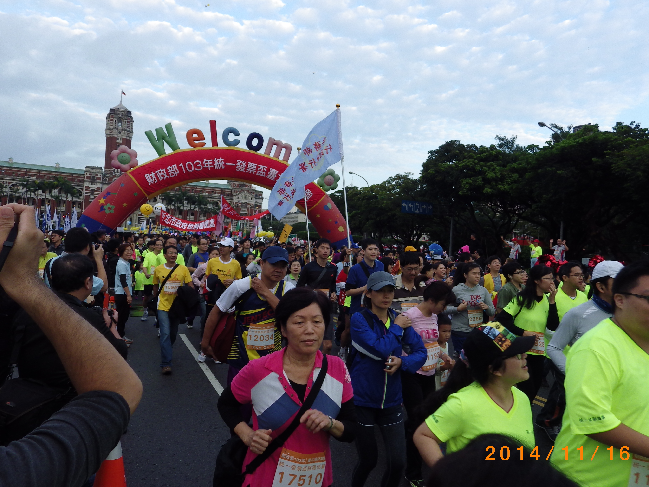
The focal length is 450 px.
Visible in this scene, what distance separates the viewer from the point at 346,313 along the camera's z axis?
5.73 m

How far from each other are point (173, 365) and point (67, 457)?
590cm

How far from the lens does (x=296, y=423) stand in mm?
2023

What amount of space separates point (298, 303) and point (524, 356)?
3.55ft

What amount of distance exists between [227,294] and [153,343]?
4.70 m

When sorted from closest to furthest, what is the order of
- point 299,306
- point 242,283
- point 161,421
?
point 299,306 → point 242,283 → point 161,421

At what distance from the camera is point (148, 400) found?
501 cm

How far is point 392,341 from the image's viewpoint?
304 cm

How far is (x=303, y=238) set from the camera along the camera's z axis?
55.4 m

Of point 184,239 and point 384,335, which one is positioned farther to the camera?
point 184,239

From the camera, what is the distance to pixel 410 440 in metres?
3.56

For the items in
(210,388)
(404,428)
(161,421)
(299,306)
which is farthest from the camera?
(210,388)

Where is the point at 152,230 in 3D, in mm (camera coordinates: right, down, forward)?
(-25165, -1941, 65481)

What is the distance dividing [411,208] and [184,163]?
19.8 m

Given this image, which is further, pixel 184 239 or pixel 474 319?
pixel 184 239

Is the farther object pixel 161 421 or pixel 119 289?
pixel 119 289

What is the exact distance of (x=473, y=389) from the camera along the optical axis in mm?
2009

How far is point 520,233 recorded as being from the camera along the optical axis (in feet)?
135

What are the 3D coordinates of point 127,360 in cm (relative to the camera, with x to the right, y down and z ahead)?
(-284, 169, 650)

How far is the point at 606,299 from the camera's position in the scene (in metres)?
3.29

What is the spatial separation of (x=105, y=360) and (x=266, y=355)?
131 cm

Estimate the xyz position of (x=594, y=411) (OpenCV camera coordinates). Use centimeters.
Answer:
(103, 64, 171)

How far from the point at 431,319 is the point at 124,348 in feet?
7.80
